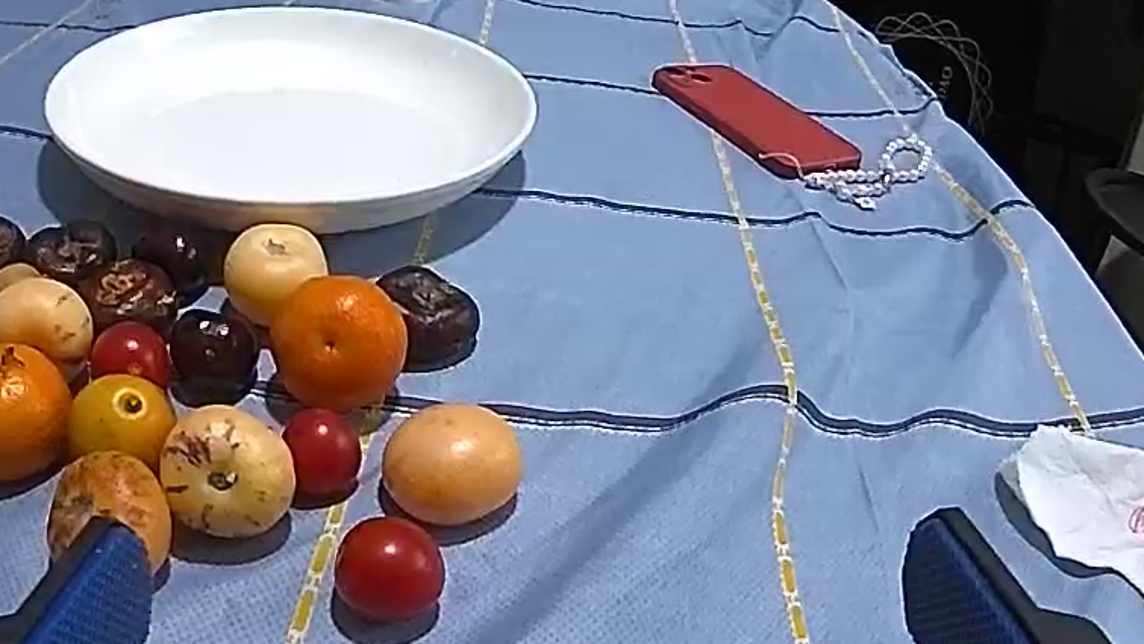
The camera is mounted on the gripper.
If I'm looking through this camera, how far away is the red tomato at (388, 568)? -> Maybe 24.3cm.
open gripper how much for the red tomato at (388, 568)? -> 3.0cm wide.
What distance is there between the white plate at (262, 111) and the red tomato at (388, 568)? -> Roughly 32.9cm.
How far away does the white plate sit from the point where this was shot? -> The white plate sits about 50.3cm away.
